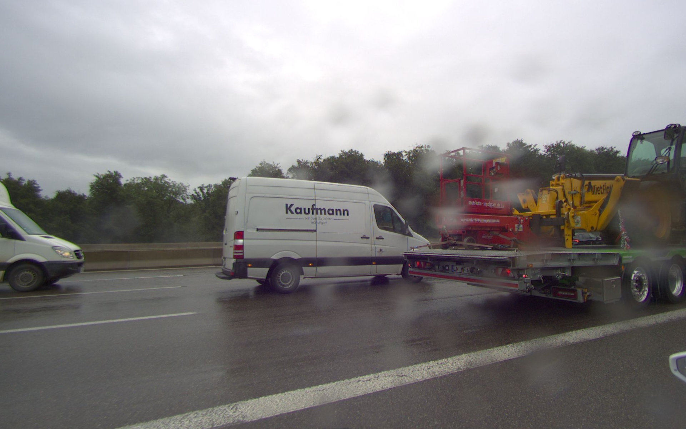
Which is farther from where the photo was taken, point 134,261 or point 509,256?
point 134,261

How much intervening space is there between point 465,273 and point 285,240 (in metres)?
4.21

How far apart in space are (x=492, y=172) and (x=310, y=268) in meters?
4.50

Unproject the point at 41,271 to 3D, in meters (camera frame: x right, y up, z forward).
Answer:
(-7.88, -1.35, 9.12)

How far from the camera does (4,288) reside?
28.4 ft

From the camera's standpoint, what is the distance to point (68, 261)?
34.2 ft

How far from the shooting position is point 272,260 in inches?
307

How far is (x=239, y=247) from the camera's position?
760 centimetres

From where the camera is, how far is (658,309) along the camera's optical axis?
590cm

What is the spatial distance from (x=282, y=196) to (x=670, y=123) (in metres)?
8.50

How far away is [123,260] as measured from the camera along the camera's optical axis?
15.5 m

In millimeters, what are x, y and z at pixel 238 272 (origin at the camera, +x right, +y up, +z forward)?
(-2307, -1143, 7586)

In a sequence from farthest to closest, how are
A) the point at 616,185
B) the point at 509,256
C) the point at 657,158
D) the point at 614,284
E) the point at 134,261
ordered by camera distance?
the point at 134,261, the point at 657,158, the point at 616,185, the point at 614,284, the point at 509,256

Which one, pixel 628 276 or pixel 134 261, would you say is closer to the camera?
pixel 628 276

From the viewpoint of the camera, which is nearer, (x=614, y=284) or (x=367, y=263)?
(x=614, y=284)

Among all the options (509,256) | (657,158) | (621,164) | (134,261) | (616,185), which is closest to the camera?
(509,256)

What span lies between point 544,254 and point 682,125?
208 inches

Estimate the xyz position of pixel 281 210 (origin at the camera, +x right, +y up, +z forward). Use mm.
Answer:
(-1483, 138, 8142)

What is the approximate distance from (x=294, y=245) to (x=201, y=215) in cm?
7482

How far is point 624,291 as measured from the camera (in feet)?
19.8

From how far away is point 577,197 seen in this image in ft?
24.7

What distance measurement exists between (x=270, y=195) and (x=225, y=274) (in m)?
1.96

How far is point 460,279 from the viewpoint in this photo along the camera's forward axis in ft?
17.8
